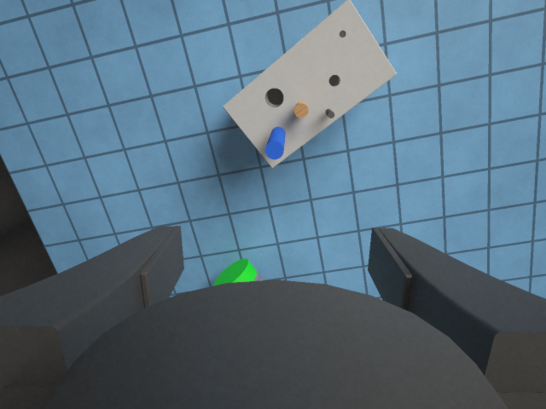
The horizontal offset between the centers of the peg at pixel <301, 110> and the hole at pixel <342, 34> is 5.7 cm.
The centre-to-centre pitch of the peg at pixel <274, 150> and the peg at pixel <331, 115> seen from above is 4.1 cm.
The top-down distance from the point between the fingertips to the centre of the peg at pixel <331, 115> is 4.2 cm.
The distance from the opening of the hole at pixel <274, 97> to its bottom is 2.6 cm.
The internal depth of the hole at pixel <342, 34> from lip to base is 0.4 cm.
